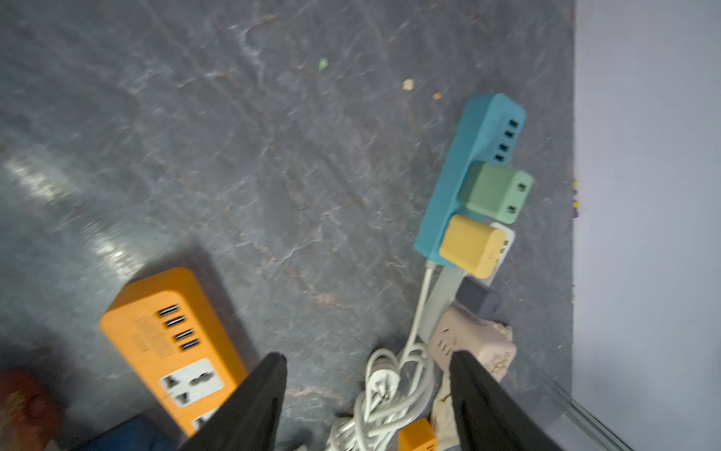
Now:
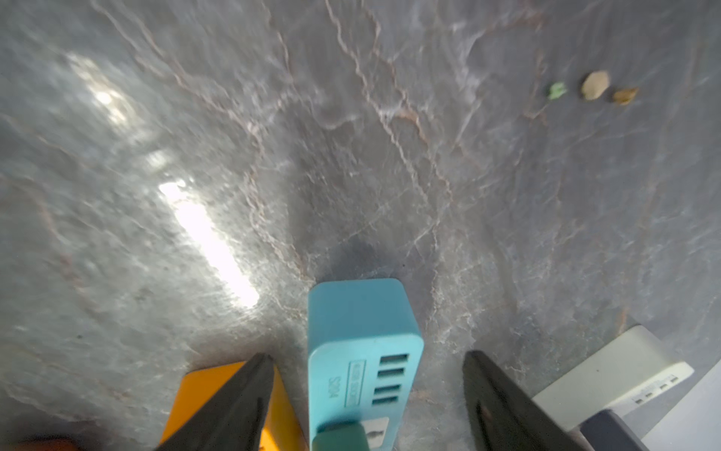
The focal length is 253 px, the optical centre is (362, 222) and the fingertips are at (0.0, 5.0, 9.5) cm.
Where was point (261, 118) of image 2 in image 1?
[137, 84]
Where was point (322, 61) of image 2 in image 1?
[164, 51]
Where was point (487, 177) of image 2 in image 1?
[291, 107]
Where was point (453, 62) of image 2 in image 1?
[238, 44]
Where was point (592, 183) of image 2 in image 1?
[362, 104]
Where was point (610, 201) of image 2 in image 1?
[383, 115]
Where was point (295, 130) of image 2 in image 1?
[160, 90]
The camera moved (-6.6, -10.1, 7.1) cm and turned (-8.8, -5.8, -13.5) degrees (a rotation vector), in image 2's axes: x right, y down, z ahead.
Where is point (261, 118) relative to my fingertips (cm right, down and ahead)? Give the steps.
Same point in image 1: (137, 84)
Lens distortion: small, but non-square pixels can throw off triangulation
Depth: about 8.2 cm
Right of the camera: about -3.3 cm
Down from the camera: about -3.2 cm
Offset = (right, down, depth) - fingertips = (-3.3, -3.2, 8.2) - (0.0, 5.0, 9.5) = (-3.3, -8.2, -1.3) cm
Between the fingers? no
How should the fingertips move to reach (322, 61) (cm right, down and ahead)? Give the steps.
Same point in image 1: (164, 51)
Lens distortion: small, but non-square pixels can throw off triangulation
Depth: about 7.8 cm
Right of the camera: about -1.2 cm
Down from the camera: about -4.6 cm
Offset = (right, down, depth) - fingertips = (-1.2, -4.6, 7.8) - (0.0, 5.0, 9.5) = (-1.2, -9.6, -1.7) cm
Between the fingers? no
